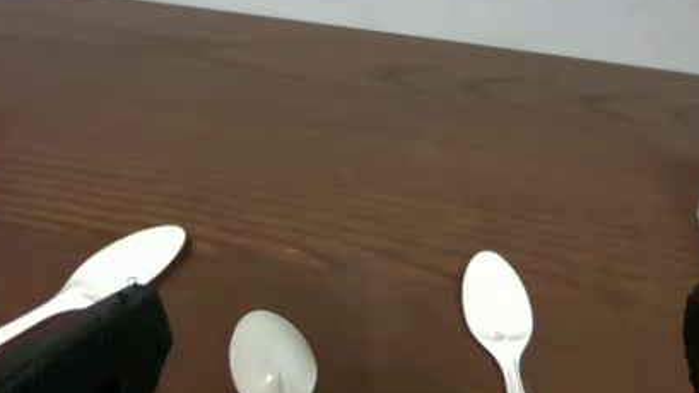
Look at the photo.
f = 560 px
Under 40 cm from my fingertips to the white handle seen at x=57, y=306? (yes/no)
Yes.
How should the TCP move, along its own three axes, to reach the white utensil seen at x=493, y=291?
Right: 4.1 cm, down: 14.6 cm, forward: 16.2 cm.
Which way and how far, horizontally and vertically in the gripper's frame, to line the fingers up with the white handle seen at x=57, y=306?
Left: 17.8 cm, down: 12.9 cm.
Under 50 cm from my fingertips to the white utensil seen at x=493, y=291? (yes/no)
Yes.
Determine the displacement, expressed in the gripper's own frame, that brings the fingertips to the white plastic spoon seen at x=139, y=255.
Left: 15.0 cm, down: 12.2 cm, forward: 16.2 cm.
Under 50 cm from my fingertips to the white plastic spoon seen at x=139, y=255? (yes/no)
Yes.
